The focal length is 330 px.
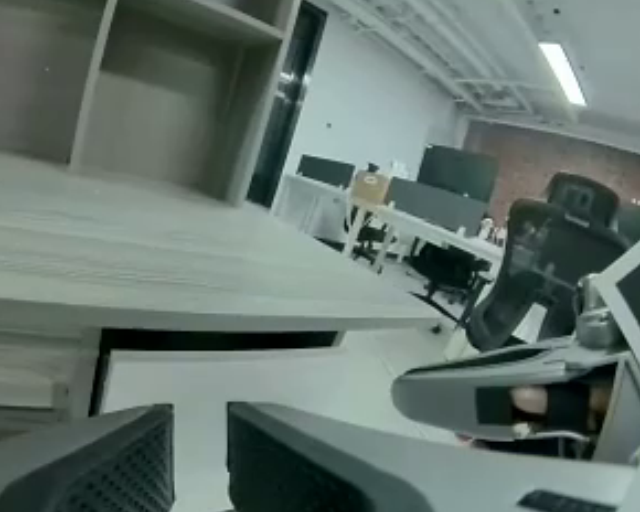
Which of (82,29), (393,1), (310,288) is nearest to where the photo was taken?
(310,288)

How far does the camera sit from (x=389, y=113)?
427.9 cm

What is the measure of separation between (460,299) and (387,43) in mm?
3055

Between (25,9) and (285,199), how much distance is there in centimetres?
351.5

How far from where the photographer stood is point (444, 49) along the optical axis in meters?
3.800

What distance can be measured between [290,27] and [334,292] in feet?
1.354

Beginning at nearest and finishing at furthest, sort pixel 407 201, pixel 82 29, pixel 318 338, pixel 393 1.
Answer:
pixel 318 338 → pixel 82 29 → pixel 407 201 → pixel 393 1

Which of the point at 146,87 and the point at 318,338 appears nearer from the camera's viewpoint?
the point at 318,338

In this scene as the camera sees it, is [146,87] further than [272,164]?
No

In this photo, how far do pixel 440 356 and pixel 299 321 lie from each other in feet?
7.456

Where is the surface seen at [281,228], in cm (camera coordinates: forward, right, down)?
(46.1, -5.2, -3.8)

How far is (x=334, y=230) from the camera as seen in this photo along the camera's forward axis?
4264mm

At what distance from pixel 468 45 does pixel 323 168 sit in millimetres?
2200

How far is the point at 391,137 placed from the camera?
174.45 inches

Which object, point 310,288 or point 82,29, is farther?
point 82,29

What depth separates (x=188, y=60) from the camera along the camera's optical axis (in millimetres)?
475

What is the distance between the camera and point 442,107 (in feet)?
15.916

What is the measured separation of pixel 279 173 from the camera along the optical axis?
12.182ft

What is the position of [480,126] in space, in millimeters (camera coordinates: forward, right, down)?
(5223, 2596, -1962)

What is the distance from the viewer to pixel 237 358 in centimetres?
20.9

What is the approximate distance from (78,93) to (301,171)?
3.261 m

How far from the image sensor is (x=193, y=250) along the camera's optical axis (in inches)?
9.23

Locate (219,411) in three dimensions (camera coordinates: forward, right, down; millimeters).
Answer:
(219, -66, 112)
